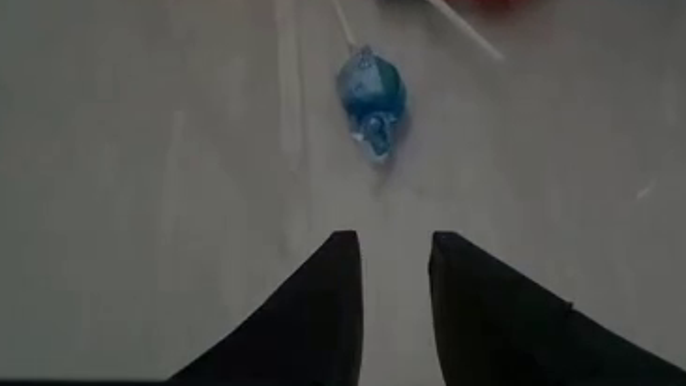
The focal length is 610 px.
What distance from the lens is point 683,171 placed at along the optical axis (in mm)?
163

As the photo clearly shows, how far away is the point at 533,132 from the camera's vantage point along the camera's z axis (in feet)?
0.582

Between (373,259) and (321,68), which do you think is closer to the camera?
(373,259)

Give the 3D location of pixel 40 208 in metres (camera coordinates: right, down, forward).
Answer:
(-0.099, 0.005, 0.198)

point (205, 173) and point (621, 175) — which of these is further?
point (205, 173)

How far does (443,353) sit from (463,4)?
0.145 m

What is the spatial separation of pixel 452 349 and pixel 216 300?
95mm

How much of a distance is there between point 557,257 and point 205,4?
0.160 metres

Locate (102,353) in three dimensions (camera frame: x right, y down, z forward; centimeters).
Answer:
(-6.6, 4.4, 17.0)

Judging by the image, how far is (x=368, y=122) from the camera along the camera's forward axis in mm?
176

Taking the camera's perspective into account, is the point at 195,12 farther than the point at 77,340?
Yes

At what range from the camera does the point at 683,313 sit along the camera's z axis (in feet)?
0.477

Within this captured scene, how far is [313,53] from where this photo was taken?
8.24 inches

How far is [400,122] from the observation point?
18.8 cm

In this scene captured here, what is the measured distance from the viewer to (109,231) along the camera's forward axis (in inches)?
7.44

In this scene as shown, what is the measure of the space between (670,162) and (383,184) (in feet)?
0.258

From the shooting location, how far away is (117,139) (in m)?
0.207

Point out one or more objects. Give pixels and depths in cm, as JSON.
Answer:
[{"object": "candy", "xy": [372, 94], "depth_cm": 17.7}]
